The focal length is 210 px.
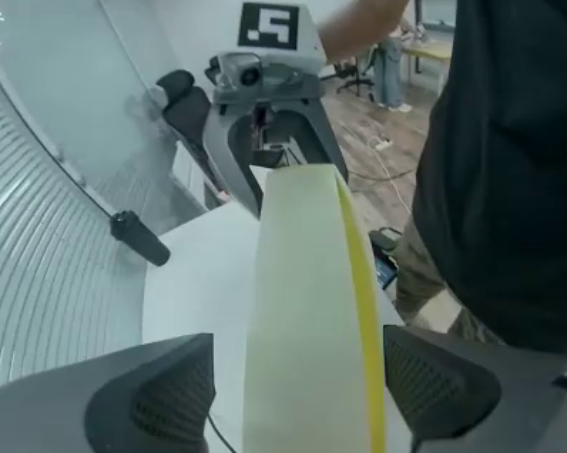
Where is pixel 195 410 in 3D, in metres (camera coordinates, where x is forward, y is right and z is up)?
(0.065, -0.034, -0.071)

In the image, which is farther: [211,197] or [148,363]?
[211,197]

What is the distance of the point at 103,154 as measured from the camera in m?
0.62

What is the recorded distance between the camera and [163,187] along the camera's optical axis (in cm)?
101.3

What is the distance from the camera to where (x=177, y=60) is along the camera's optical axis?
7.466 feet

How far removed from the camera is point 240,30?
0.14 metres

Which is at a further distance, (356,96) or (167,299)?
(356,96)

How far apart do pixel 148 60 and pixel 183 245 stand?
169.1 cm

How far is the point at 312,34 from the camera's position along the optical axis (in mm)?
153

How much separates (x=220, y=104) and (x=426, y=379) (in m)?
0.22

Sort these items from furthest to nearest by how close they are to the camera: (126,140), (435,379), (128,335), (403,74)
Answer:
1. (403,74)
2. (126,140)
3. (128,335)
4. (435,379)

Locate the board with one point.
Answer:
(307,396)

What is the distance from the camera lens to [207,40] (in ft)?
7.70

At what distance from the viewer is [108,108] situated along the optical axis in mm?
709

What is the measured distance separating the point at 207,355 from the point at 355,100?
10.397 feet

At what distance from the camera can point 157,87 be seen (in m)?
1.11

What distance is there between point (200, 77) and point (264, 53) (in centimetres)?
347.2

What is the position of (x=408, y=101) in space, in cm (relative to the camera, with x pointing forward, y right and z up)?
(220.7, 155.1, 157.1)
